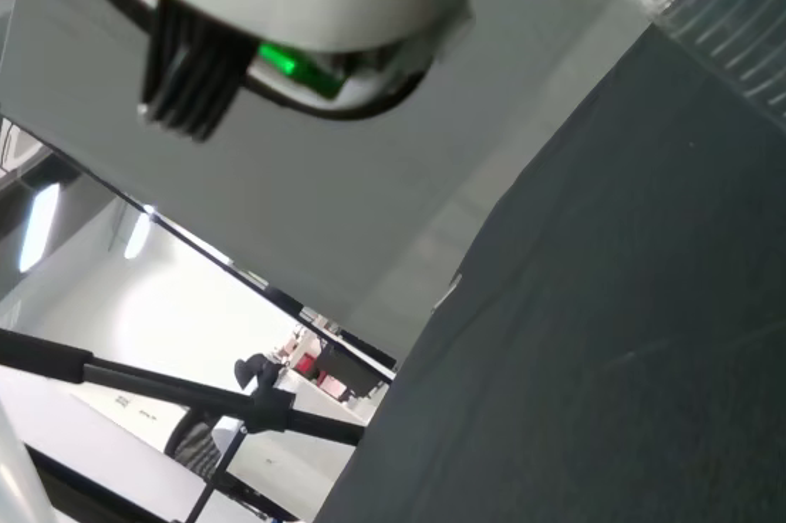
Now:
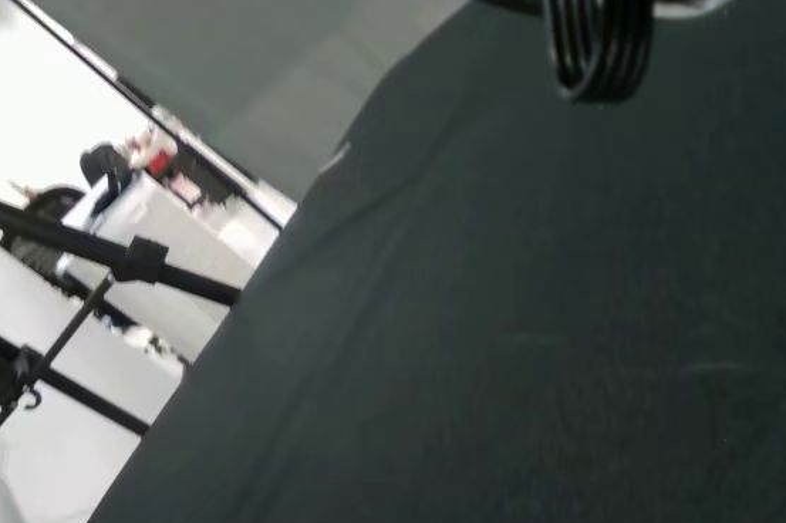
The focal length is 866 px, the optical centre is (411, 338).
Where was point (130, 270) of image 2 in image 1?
[259, 421]
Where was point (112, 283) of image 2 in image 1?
[244, 435]
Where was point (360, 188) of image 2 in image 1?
[470, 301]
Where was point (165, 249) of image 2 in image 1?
[292, 396]
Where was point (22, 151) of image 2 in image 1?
[187, 371]
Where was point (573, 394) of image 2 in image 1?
[688, 380]
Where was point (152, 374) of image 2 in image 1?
out of view
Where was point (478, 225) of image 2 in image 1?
[579, 280]
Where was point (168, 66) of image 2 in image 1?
[303, 263]
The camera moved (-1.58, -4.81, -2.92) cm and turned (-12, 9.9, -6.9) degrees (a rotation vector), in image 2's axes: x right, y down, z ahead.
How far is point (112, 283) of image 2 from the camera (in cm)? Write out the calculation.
Match in image 1: (244, 435)
Lens distortion: small
Corrected for the turn = (244, 435) rotated by (12, -9.9, 6.9) degrees = (81, 222)
Shift in y = 222 - 283 = -61 px
Pixels from centre = 222 - 338 = -116 px
Depth = (focal length * move down - pixels from centre * move ahead) / shift = (866 * (-4.81) - (-116) * (-2.92)) / (-61) = (-4165.46 - 338.72) / (-61) = -4504.18 / (-61) = 73.8 cm
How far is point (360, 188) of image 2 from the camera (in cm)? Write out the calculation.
Match in image 1: (470, 301)
Lens distortion: small
Corrected for the turn = (470, 301) rotated by (12, -9.9, 6.9) degrees = (335, 113)
Shift in y = 113 - 188 = -75 px
Pixels from centre = 113 - 338 = -225 px
Depth = (focal length * move down - pixels from centre * move ahead) / shift = (866 * (-4.81) - (-225) * (-2.92)) / (-75) = (-4165.46 - 657) / (-75) = -4822.46 / (-75) = 64.3 cm
